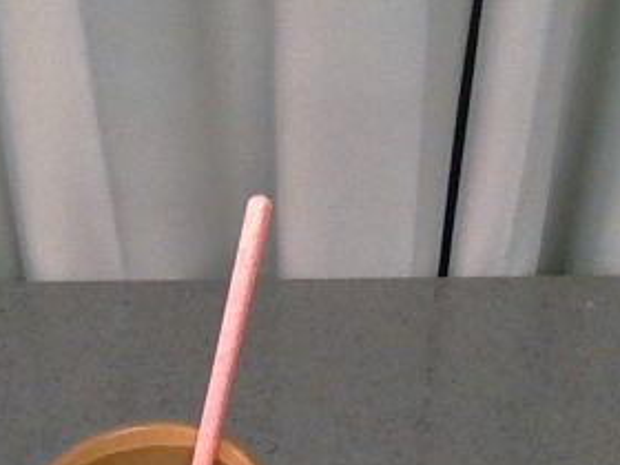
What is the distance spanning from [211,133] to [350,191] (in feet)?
0.355

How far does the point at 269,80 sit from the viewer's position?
616 mm

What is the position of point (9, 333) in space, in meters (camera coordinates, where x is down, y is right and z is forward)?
(0.070, -0.209, 0.598)

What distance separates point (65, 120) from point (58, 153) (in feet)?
0.091

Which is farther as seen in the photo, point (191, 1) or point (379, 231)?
point (379, 231)

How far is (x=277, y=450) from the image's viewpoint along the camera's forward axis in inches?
19.78

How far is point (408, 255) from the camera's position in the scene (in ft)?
2.186

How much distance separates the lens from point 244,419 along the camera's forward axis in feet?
1.723

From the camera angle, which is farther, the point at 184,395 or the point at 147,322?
the point at 147,322

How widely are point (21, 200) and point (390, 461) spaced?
1.105 feet

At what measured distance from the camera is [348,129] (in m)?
0.611

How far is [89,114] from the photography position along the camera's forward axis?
58.7cm

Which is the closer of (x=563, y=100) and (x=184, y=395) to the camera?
(x=184, y=395)

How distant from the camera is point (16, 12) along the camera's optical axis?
1.826 feet

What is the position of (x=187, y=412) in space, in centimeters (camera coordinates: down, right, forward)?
(11.0, -7.5, 52.9)

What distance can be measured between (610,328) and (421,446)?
190 mm

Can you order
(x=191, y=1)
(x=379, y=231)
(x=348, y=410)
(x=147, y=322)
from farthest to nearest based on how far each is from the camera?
(x=379, y=231) > (x=147, y=322) > (x=191, y=1) > (x=348, y=410)

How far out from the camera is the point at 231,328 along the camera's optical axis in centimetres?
30.9

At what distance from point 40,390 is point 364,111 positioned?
0.281m

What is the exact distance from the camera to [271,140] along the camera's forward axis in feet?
2.101

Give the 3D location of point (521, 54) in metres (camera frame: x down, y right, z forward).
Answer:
(-0.116, 0.136, 0.588)

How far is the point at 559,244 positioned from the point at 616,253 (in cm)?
4.3

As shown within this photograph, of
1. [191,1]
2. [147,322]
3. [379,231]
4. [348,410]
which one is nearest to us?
[348,410]
